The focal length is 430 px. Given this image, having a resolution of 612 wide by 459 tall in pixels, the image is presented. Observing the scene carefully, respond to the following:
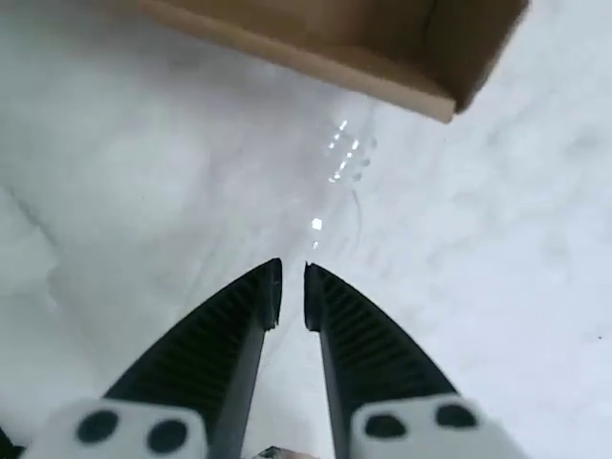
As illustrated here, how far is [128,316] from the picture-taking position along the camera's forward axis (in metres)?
0.195

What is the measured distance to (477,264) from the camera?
0.575 feet

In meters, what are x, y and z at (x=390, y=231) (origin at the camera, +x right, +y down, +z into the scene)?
(0.030, 0.001, 0.171)

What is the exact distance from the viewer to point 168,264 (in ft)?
0.597

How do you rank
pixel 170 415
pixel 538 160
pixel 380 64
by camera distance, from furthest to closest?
pixel 538 160
pixel 380 64
pixel 170 415

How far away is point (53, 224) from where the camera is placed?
6.94 inches

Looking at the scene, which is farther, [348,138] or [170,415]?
[348,138]

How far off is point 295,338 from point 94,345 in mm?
95

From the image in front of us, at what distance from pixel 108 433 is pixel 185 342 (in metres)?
0.029

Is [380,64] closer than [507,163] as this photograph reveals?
Yes

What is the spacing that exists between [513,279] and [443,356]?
48mm

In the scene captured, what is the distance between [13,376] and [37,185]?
0.110m

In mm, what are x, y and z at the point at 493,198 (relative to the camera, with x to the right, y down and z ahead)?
(67, -12, 163)

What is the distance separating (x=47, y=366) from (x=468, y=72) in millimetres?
225

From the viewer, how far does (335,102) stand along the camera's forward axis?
5.93 inches

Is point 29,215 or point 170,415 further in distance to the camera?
point 29,215

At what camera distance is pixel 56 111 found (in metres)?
0.156

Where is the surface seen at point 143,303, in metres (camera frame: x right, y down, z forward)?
(-0.076, 0.033, 0.192)

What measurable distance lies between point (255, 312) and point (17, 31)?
0.415 feet

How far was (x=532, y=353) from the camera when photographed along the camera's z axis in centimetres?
19.4

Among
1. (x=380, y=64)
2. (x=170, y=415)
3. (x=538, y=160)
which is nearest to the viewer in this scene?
(x=170, y=415)

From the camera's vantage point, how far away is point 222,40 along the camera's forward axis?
95 millimetres

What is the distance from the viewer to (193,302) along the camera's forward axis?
190mm
